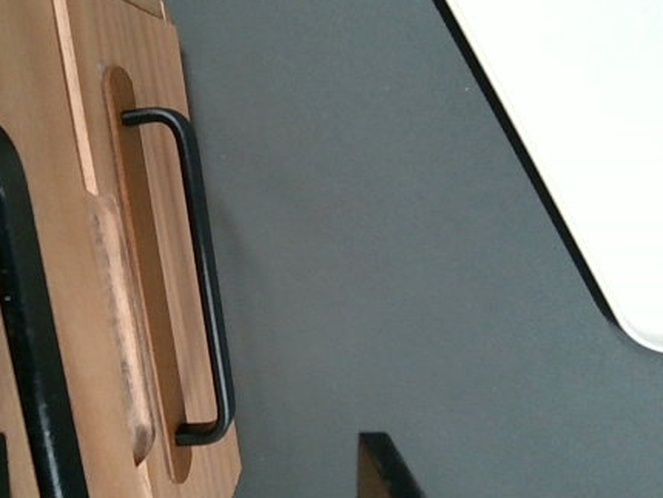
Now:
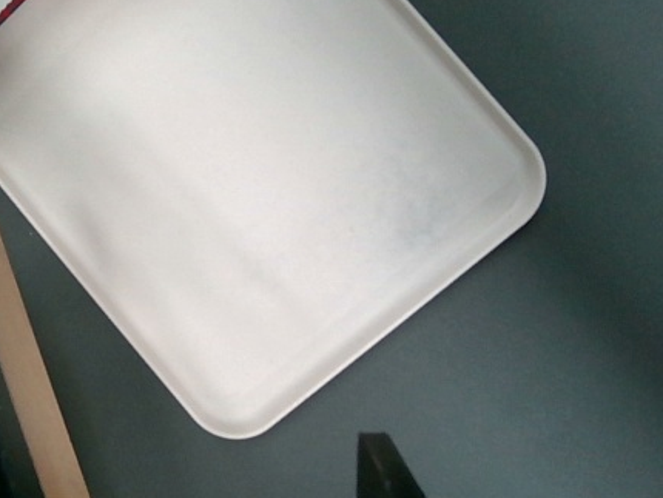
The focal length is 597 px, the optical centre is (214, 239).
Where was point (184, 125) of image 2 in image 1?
out of view
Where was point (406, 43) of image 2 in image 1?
out of view
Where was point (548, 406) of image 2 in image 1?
out of view
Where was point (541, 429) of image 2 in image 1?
out of view
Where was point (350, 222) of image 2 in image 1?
out of view
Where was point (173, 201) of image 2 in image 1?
out of view
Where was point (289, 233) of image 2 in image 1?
out of view
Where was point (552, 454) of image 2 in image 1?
out of view
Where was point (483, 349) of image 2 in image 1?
out of view
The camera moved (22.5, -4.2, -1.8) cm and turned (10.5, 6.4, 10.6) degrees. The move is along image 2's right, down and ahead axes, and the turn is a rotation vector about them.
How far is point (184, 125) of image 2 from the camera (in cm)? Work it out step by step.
Match in image 1: out of view, so can't triangulate
Estimated depth ≈ 38.4 cm
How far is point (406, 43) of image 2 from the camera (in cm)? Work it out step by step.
Match in image 1: out of view, so can't triangulate
Estimated depth ≈ 36.4 cm
